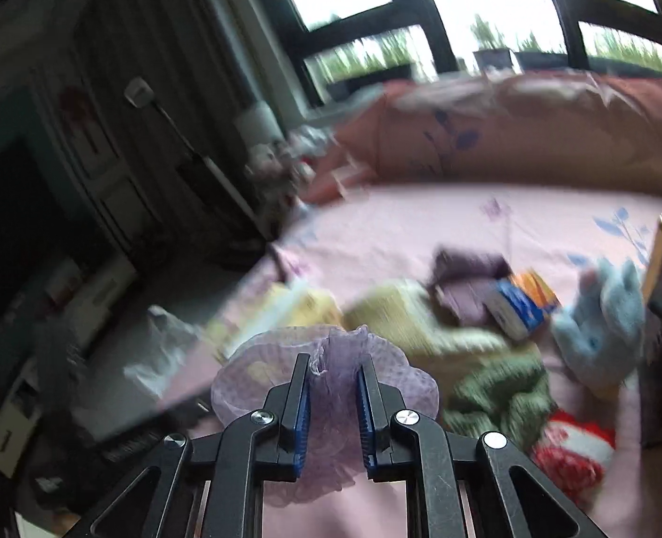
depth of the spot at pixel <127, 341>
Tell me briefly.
Around 129.8 cm.

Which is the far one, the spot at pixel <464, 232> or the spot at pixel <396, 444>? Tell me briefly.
Farther: the spot at pixel <464, 232>

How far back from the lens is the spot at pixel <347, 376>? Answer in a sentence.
It's 11.5 cm away.

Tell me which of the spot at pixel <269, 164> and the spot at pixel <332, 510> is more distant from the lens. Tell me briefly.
the spot at pixel <269, 164>

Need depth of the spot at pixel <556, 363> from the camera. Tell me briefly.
About 19.2 cm from the camera.

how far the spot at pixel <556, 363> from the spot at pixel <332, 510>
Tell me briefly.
Around 22.8 cm, point to point.

